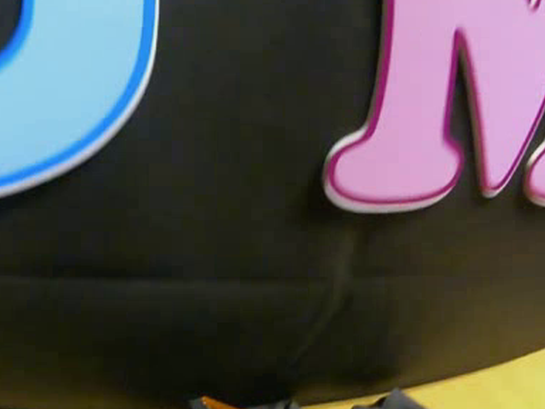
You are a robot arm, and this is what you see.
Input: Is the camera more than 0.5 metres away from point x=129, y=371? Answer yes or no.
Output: No
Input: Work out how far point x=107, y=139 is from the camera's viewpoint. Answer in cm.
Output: 23.3 centimetres
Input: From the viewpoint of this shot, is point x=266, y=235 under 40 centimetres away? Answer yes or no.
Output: Yes
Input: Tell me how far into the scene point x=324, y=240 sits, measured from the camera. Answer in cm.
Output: 31.9 centimetres
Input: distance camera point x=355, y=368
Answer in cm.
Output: 43.2 centimetres
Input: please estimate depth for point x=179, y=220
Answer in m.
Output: 0.275 metres
